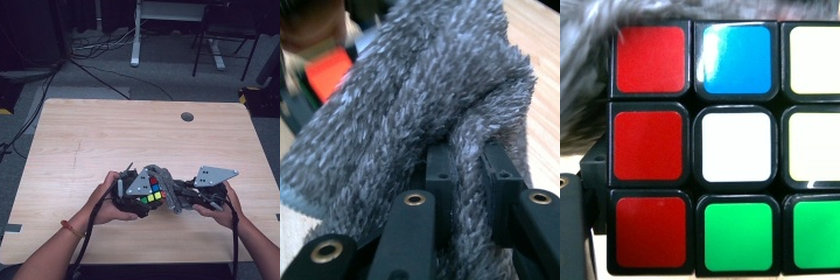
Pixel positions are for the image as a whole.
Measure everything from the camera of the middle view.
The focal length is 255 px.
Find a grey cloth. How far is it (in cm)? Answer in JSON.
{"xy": [417, 99], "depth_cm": 8.5}
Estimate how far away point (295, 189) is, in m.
0.079
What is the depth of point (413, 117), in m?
0.085
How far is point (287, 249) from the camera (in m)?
0.180
